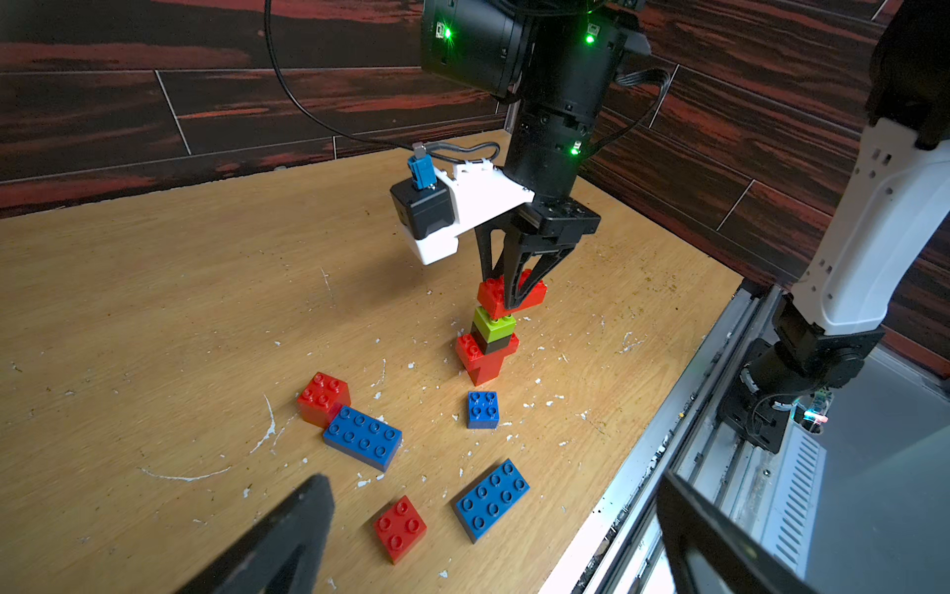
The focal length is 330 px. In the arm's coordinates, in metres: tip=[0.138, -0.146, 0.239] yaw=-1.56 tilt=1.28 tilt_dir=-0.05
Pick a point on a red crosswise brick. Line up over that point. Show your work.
Red crosswise brick: pixel (470, 353)
Where the gripper would land: below the picture
Gap right in the picture: about 0.018 m
Gap up in the picture: about 0.176 m
Picture right, in the arm's axes = (cos(yaw), sin(yaw)) = (cos(-1.56), sin(-1.56)) = (0.011, -1.000)
Picture up, in the arm's axes = (-sin(yaw), cos(yaw)) = (1.000, 0.011)
Move = gap right * picture right + gap up * picture up = 0.018 * (0.011, -1.000) + 0.176 * (1.000, 0.011) = (0.176, -0.016) m
Target = tip + move = (0.138, -0.146) + (0.176, -0.016) = (0.314, -0.162) m
Distance to move = sqrt(0.176^2 + (-0.016)^2) = 0.177 m
Lined up already (within 0.02 m)? 0.177 >= 0.02, so no
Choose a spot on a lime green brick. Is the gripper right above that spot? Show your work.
Lime green brick: pixel (493, 324)
Where the gripper would land: below the picture
Gap right in the picture: about 0.034 m
Gap up in the picture: about 0.181 m
Picture right, in the arm's axes = (cos(yaw), sin(yaw)) = (cos(-1.56), sin(-1.56)) = (0.011, -1.000)
Picture up, in the arm's axes = (-sin(yaw), cos(yaw)) = (1.000, 0.011)
Move = gap right * picture right + gap up * picture up = 0.034 * (0.011, -1.000) + 0.181 * (1.000, 0.011) = (0.181, -0.032) m
Target = tip + move = (0.138, -0.146) + (0.181, -0.032) = (0.319, -0.178) m
Distance to move = sqrt(0.181^2 + (-0.032)^2) = 0.184 m
Lined up (within 0.02 m)? 0.184 >= 0.02, so no
